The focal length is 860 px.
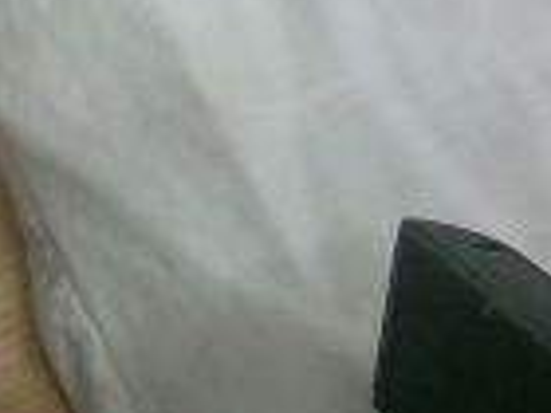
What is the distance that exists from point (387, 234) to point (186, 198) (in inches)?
1.43

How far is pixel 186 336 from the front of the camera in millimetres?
136

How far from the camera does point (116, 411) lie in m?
0.13

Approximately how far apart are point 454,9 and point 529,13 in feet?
0.06

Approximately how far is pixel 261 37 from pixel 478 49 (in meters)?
0.05

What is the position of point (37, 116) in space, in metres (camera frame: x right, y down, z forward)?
(-0.040, -0.016, 0.142)

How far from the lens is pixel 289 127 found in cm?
15.9

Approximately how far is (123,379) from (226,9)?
0.244ft

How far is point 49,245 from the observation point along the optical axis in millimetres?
136

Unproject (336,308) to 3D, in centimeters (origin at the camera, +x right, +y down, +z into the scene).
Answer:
(0.9, 1.7, 14.4)

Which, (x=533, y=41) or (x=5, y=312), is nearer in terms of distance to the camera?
(x=5, y=312)

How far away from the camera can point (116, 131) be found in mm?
146

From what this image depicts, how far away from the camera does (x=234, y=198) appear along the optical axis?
0.15 m

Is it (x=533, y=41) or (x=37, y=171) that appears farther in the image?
(x=533, y=41)

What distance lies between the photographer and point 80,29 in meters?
0.15

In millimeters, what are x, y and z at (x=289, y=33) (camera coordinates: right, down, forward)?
(2, -33, 170)

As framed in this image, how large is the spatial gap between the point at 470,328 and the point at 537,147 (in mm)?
96

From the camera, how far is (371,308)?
0.481 feet

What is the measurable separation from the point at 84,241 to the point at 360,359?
4.8 centimetres

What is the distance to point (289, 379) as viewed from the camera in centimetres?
13.7
